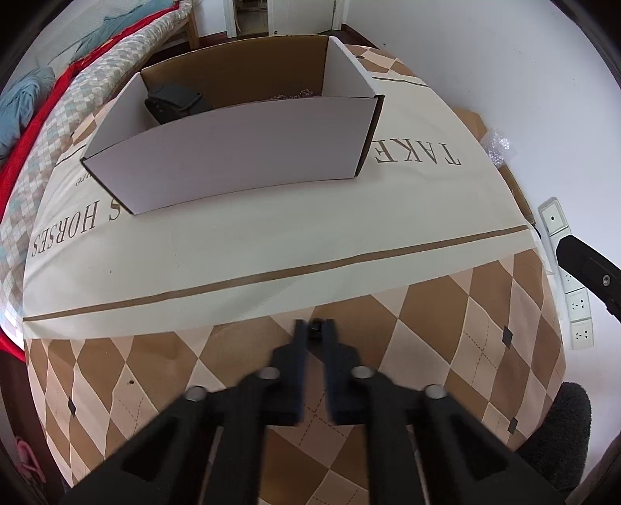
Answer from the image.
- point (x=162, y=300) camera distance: 12.9 cm
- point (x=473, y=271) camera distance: 14.9 cm
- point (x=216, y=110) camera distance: 8.9 cm
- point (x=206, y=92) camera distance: 16.8 cm
